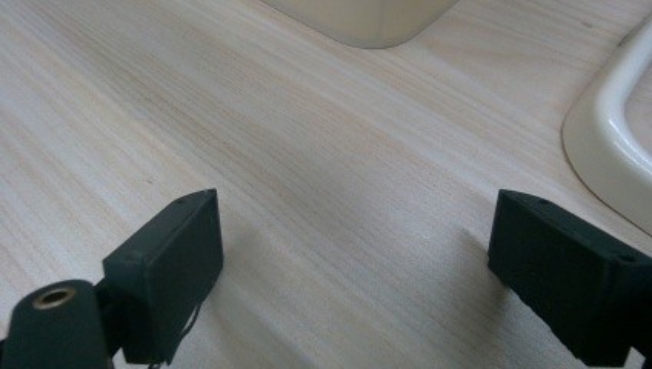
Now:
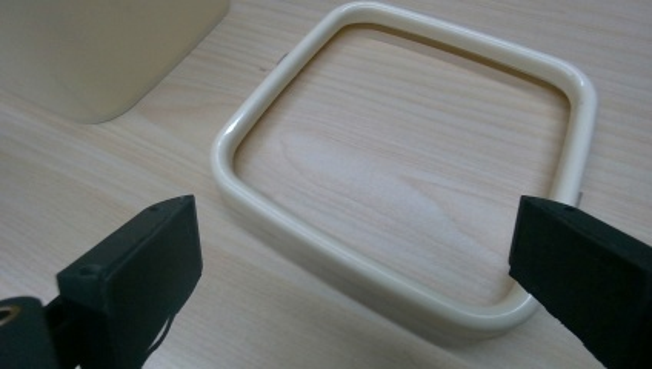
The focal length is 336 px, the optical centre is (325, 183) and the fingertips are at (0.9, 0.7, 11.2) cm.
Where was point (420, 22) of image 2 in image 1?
out of view
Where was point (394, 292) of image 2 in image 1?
out of view
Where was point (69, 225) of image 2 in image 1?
[357, 174]
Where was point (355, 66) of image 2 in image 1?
out of view
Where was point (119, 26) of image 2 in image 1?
out of view
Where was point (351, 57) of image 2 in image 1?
out of view
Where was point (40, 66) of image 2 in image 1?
out of view
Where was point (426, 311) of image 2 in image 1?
out of view
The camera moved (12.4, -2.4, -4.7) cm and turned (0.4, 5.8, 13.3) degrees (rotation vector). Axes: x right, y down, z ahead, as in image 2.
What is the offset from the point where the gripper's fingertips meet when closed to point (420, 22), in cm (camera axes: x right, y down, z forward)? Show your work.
Same point in image 1: out of view, so can't triangulate
Estimated depth: about 20.6 cm
Right of the camera = (x - centre x) * depth / focal length = (420 - 325) * 20.6 / 336 = 5.8 cm
Down from the camera = (y - centre y) * depth / focal length = (22 - 183) * 20.6 / 336 = -9.9 cm
Offset = (right, down, depth) - fingertips = (5.8, -9.9, 20.6) - (0.9, 0.7, 11.2) = (4.9, -10.6, 9.4) cm
Would the fingertips close on that exact spot? no
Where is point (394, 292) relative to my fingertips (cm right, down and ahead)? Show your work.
Same point in image 1: out of view, so can't triangulate
Estimated depth: about 13.5 cm
Right of the camera = (x - centre x) * depth / focal length = (394 - 325) * 13.5 / 336 = 2.8 cm
Down from the camera = (y - centre y) * depth / focal length = (292 - 183) * 13.5 / 336 = 4.4 cm
Offset = (right, down, depth) - fingertips = (2.8, 4.4, 13.5) - (0.9, 0.7, 11.2) = (1.9, 3.7, 2.3) cm
Would the fingertips close on that exact spot? no
